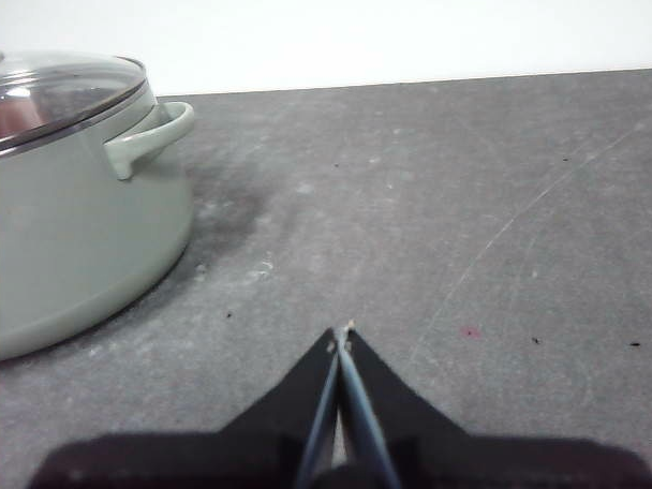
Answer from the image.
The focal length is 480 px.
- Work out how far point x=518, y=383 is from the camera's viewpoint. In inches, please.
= 10.1
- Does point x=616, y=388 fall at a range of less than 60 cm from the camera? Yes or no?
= Yes
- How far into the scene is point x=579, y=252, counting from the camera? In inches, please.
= 13.4
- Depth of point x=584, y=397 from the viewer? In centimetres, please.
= 24.5
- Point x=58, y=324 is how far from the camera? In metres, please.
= 0.299
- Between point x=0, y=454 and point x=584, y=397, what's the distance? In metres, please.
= 0.309
